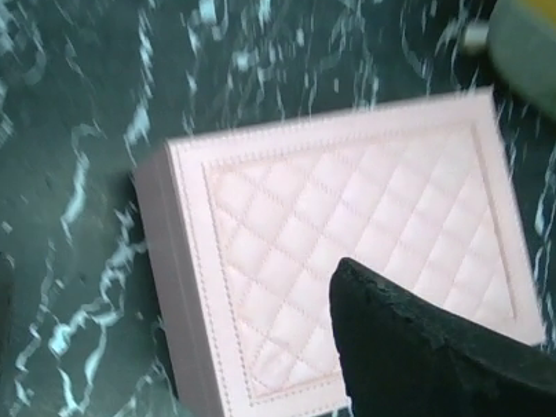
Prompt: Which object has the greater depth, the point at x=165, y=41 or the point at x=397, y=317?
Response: the point at x=165, y=41

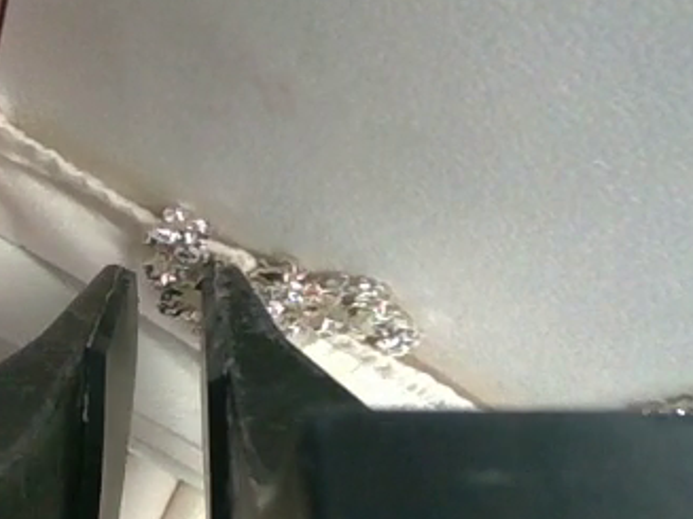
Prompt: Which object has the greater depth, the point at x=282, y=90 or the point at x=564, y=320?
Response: the point at x=564, y=320

